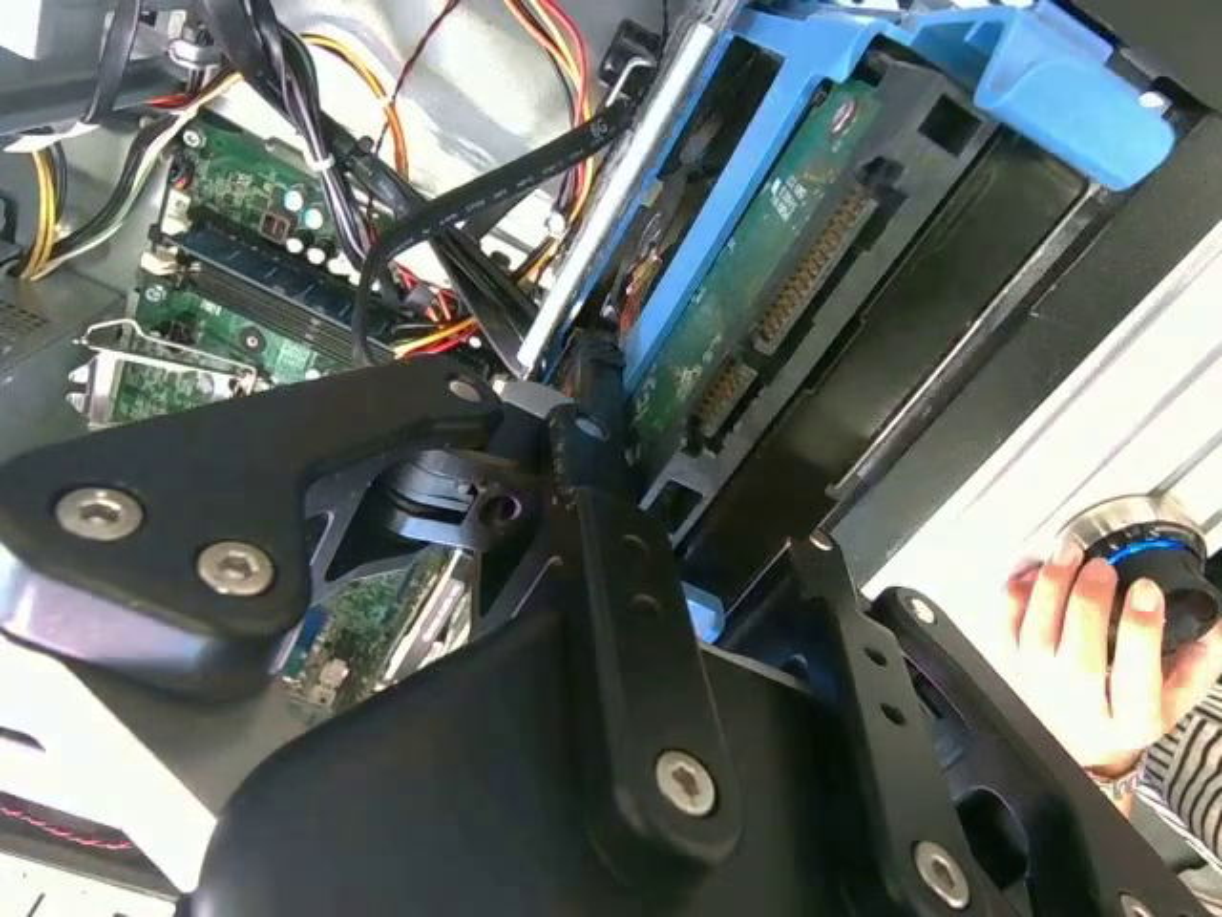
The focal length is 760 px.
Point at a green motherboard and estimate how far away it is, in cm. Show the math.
Pixel: (694, 381)
Opposite edges: (644, 463), (877, 102)
Span in the image = √((877 - 644)² + (463 - 102)²) = 430 px
True span ≈ 6.4 cm
Distance from the camera = focal length × true span / span in the image = 760 × 6.4 / 430 = 11.3 cm
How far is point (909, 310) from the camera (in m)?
0.11
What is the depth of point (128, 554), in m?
0.06
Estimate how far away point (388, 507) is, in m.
0.10
